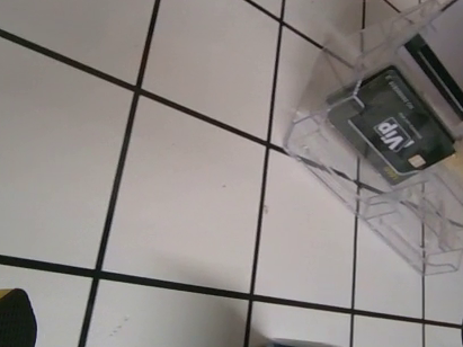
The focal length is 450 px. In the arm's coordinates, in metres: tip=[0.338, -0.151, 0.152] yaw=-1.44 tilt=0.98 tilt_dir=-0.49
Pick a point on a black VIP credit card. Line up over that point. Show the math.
Black VIP credit card: pixel (381, 117)
Where the gripper would land: (37, 291)
Offset right in the image ≈ 0.195 m
Offset up in the image ≈ 0.113 m
Image right, in the arm's axes = (cos(yaw), sin(yaw)) = (cos(-1.44), sin(-1.44)) = (0.130, -0.991)
Image up, in the arm's axes = (-sin(yaw), cos(yaw)) = (0.991, 0.130)
Move = offset right × image right + offset up × image up = 0.195 × (0.130, -0.991) + 0.113 × (0.991, 0.130) = (0.137, -0.179) m
New position = tip + move = (0.338, -0.151) + (0.137, -0.179) = (0.475, -0.330) m
Length of the move = √(0.137² + (-0.179)²) = 0.225 m
Lined up before moving (within 0.02 m)? 0.225 ≥ 0.02, so no
